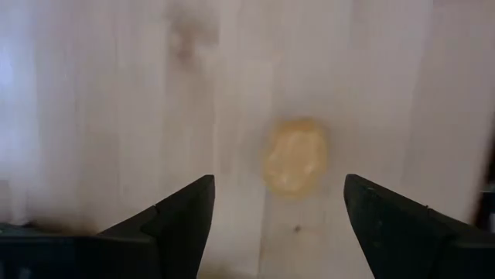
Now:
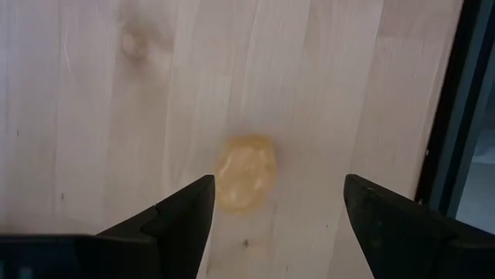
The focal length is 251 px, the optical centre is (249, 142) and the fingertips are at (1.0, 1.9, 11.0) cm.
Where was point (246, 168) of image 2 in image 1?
[296, 152]
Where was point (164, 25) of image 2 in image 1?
[208, 20]
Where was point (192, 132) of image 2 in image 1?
[240, 120]
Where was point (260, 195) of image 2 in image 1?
[311, 179]
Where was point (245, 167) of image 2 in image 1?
[295, 151]
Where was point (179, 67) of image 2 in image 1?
[223, 59]
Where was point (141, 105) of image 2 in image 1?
[190, 97]
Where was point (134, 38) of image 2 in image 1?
[181, 36]
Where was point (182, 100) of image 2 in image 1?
[229, 90]
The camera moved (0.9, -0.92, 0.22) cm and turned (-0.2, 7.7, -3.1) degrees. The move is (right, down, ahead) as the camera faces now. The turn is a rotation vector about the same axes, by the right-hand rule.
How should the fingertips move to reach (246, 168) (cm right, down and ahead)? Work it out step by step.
Same point in image 1: (296, 152)
Lens distortion: small
Without the rotation = (296, 152) rotated by (0.2, -7.7, 3.1) degrees = (261, 153)
Shift in x = 261 − 246 = 15 px
Pixels from centre = 261 − 249 = 12 px
Depth = (focal length × move right − pixels from centre × move ahead) ÷ shift = (251 × 0.9 − 12 × 0.22) ÷ 15 = (225.9 − 2.64) ÷ 15 = 223.26 ÷ 15 = 14.9 cm
Right of the camera = (x − centre x) × depth ÷ focal length = (246 − 249) × 14.9 ÷ 251 = -0.2 cm
Down from the camera = (y − centre y) × depth ÷ focal length = (168 − 142) × 14.9 ÷ 251 = 1.5 cm
Offset = (right, down, depth) − fingertips = (-0.2, 1.5, 14.9) − (1.0, 1.9, 11.0) = (-1.2, -0.4, 3.9) cm
Between the fingers? no
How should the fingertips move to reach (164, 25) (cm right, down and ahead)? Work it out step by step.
Same point in image 1: (208, 20)
Lens distortion: small
Without the rotation = (208, 20) rotated by (0.2, -7.7, 3.1) degrees = (179, 12)
Shift in x = 179 − 164 = 15 px
Pixels from centre = 179 − 249 = -70 px
Depth = (focal length × move right − pixels from centre × move ahead) ÷ shift = (251 × 0.9 − (-70) × 0.22) ÷ 15 = (225.9 − (-15.4)) ÷ 15 = 241.3 ÷ 15 = 16.1 cm
Right of the camera = (x − centre x) × depth ÷ focal length = (164 − 249) × 16.1 ÷ 251 = -5.5 cm
Down from the camera = (y − centre y) × depth ÷ focal length = (25 − 142) × 16.1 ÷ 251 = -7.5 cm
Offset = (right, down, depth) − fingertips = (-5.5, -7.5, 16.1) − (1.0, 1.9, 11.0) = (-6.5, -9.4, 5.1) cm
Between the fingers? no
